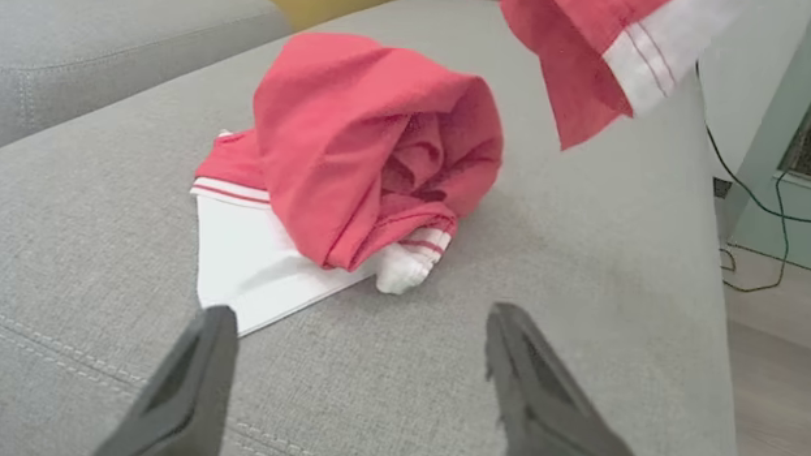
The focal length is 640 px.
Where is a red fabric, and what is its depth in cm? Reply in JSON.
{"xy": [367, 151], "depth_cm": 33.4}
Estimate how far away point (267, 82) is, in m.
0.380
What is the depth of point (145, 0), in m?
0.846
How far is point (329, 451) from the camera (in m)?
0.298
